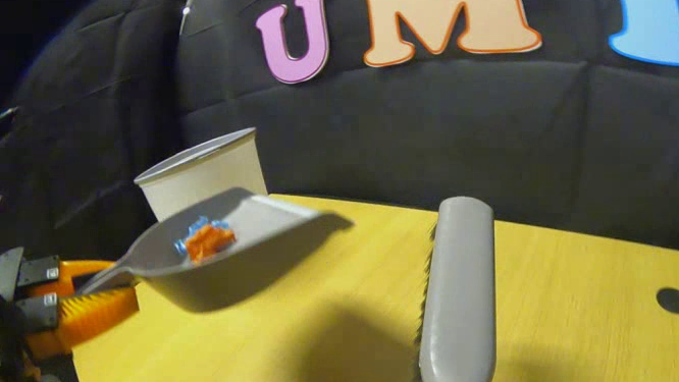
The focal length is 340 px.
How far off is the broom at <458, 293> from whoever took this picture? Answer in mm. 123 millimetres.
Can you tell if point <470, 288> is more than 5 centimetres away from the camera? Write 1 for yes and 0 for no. 1
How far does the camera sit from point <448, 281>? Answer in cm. 12.9 centimetres.
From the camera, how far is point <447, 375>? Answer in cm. 9.6 centimetres.
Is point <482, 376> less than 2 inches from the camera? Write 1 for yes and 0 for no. 0
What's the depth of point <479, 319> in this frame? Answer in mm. 112 millimetres.
